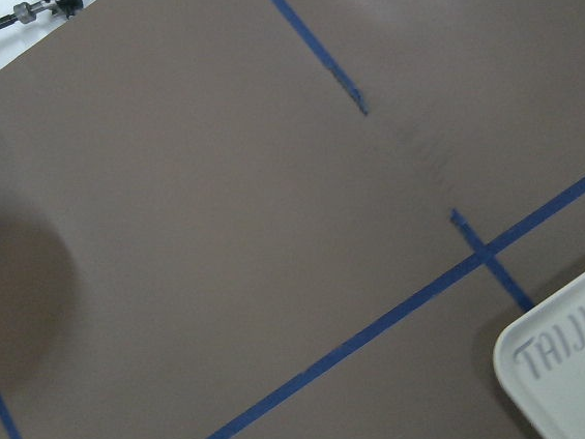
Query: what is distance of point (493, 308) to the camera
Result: Approx. 0.366 m.
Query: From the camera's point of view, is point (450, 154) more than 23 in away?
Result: Nope.
